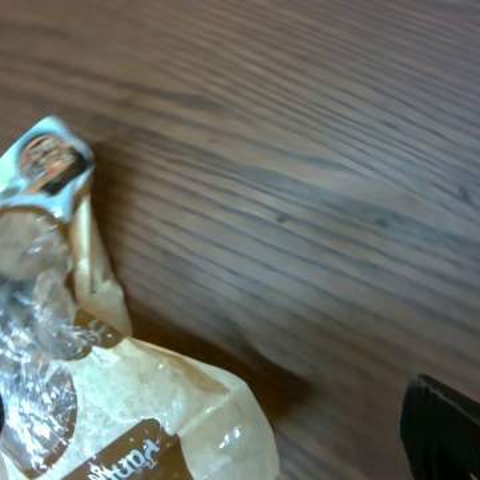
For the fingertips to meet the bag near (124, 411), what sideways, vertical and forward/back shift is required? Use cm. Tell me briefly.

It's 3.2 cm left, 7.3 cm down and 6.5 cm forward.

